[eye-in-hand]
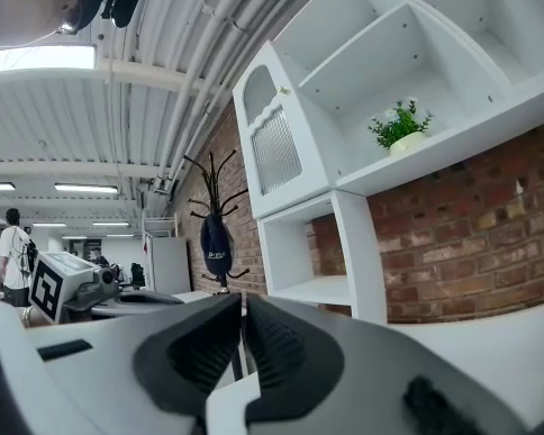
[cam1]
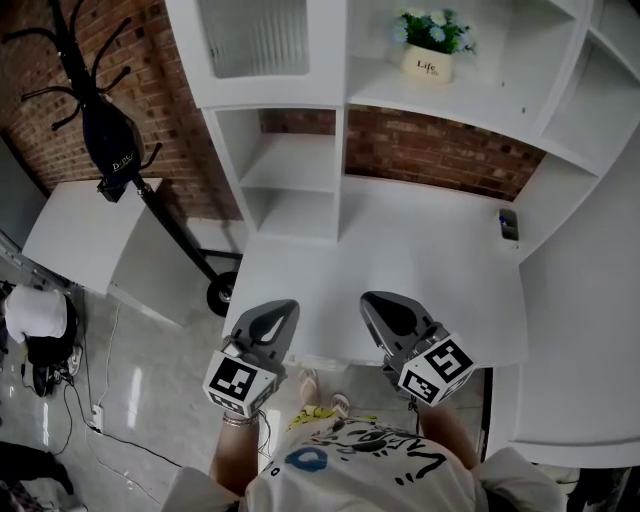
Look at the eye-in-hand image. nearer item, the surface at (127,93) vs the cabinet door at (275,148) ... the cabinet door at (275,148)
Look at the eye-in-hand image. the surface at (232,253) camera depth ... 79.9 cm
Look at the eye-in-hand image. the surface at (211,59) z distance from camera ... 108.0 cm
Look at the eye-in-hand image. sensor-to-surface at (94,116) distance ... 120.8 cm
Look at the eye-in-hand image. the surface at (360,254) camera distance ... 39.2 cm
